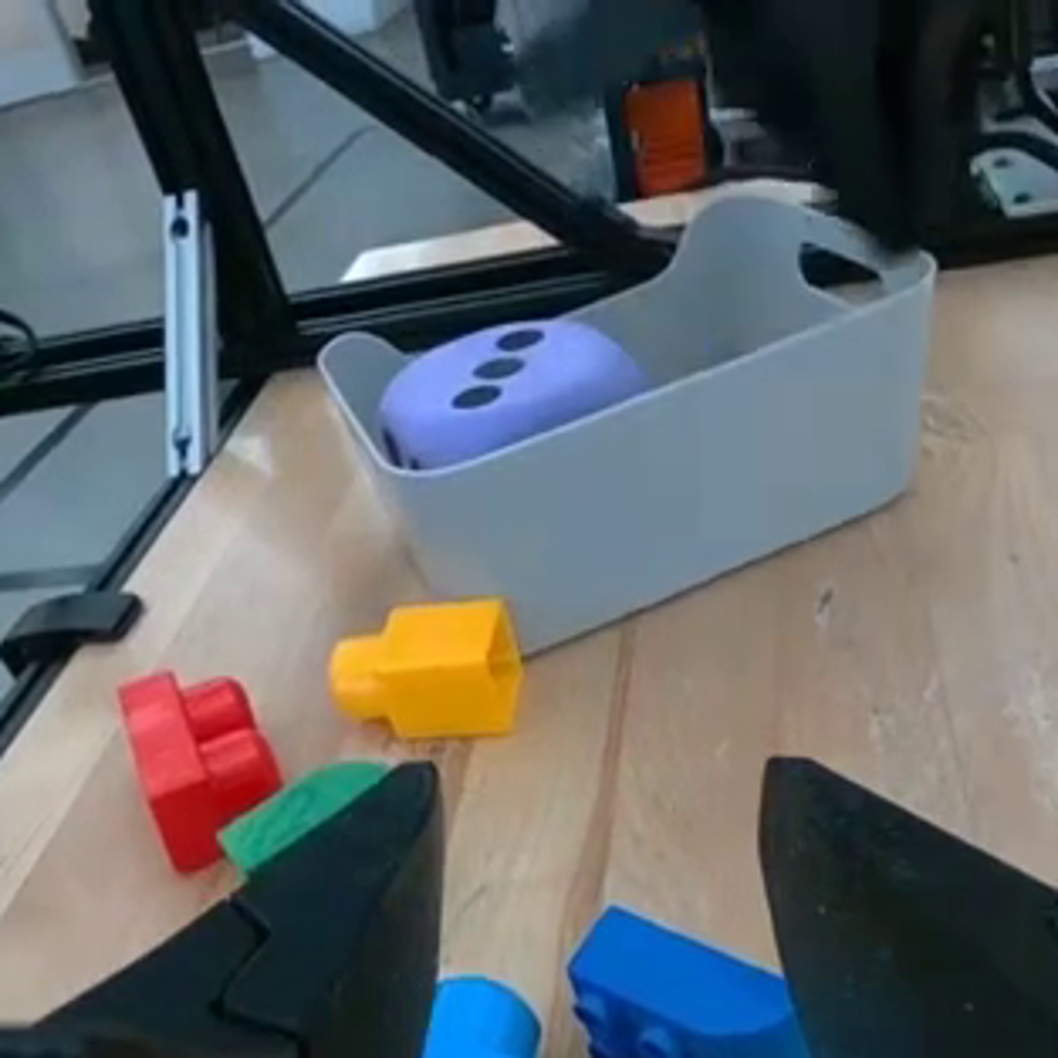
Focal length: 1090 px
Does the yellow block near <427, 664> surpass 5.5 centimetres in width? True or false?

false

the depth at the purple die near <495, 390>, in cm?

35.1 centimetres

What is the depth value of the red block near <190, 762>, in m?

0.322 metres

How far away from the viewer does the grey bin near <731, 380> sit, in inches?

13.1 inches

